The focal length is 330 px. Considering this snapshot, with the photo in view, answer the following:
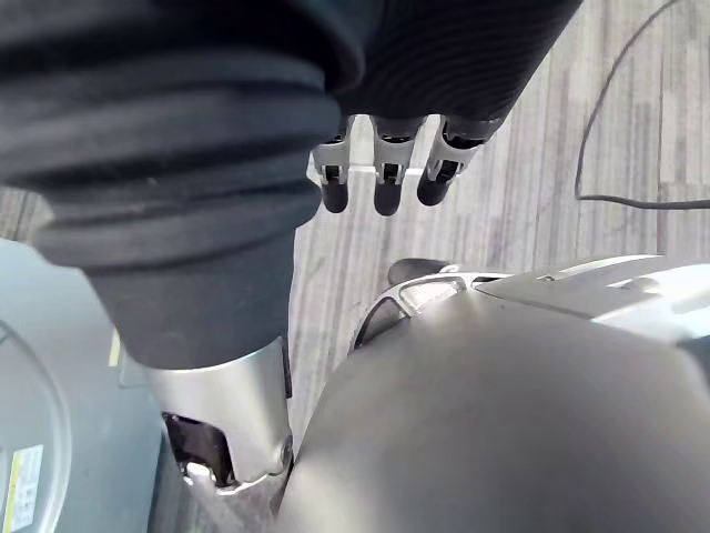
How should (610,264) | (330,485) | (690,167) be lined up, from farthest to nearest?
(690,167)
(610,264)
(330,485)

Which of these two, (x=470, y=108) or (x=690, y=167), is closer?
(x=470, y=108)

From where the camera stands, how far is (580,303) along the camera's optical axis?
0.330 ft

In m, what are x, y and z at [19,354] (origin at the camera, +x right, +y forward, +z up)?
(-0.354, 0.358, -0.083)

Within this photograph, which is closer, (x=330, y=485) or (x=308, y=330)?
(x=330, y=485)

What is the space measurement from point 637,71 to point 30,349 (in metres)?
0.941

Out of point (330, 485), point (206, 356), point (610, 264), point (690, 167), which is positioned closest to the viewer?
point (206, 356)

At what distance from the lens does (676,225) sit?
0.496m

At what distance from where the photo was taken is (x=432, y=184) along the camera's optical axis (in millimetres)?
184

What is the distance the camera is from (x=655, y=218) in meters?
0.502

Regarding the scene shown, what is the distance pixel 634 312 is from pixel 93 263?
4.77 inches

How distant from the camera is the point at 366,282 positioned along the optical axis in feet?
1.812

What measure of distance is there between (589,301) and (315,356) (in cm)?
47.8

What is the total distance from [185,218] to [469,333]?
96 millimetres

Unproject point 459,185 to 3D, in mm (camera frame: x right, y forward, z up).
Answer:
(188, 558, 153)

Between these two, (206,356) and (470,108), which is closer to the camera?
(206,356)

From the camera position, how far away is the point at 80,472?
42.8cm

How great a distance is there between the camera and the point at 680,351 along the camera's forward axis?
0.060m

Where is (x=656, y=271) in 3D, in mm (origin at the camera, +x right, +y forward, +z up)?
(98, 105, 2)

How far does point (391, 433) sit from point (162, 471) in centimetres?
63.4

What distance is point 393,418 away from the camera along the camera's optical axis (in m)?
0.092

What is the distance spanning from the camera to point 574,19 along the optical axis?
0.575 metres

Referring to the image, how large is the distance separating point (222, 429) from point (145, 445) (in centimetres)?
60.2
